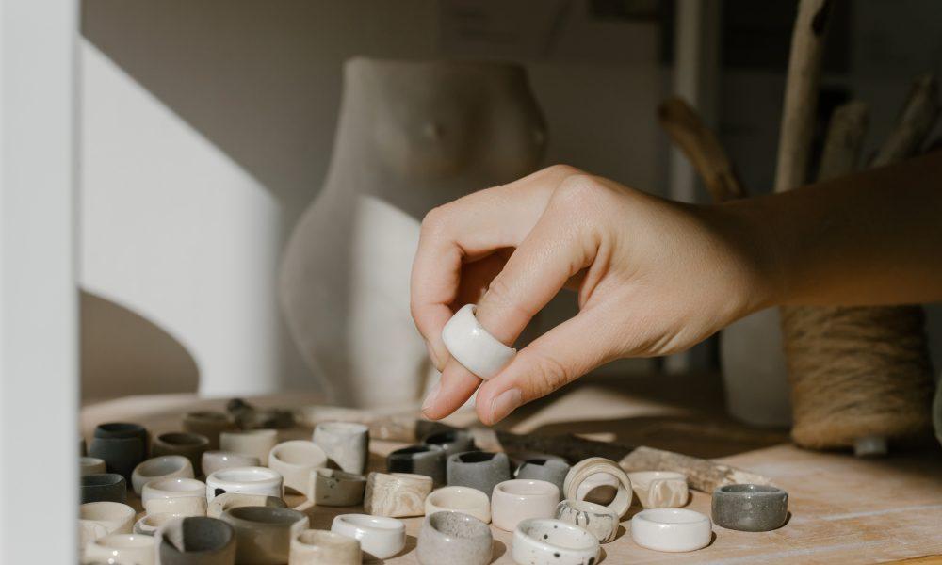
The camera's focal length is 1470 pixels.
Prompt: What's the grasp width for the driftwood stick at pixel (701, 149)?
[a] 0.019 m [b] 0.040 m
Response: a

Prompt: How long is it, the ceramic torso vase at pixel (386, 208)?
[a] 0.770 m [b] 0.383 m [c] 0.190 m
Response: c

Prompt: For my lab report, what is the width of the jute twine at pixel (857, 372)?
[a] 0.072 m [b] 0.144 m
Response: a

